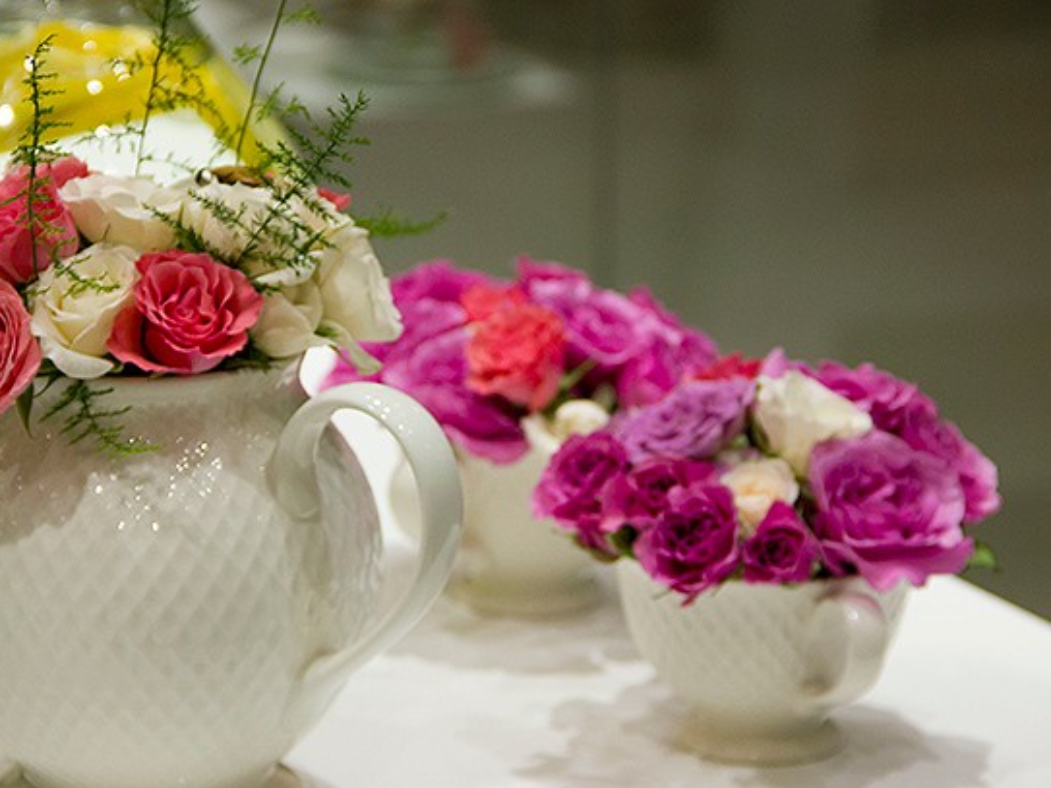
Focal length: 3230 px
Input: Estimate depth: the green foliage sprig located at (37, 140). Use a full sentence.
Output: The z-distance from the camera to the green foliage sprig located at (37, 140) is 1041 millimeters.
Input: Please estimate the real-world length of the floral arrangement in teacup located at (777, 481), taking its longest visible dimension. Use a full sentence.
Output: The length of the floral arrangement in teacup located at (777, 481) is about 161 millimeters.
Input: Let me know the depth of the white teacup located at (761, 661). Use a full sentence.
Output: The distance between the lens and the white teacup located at (761, 661) is 1146 millimeters.
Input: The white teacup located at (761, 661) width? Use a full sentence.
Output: Edge to edge, the white teacup located at (761, 661) spans 86 millimeters.
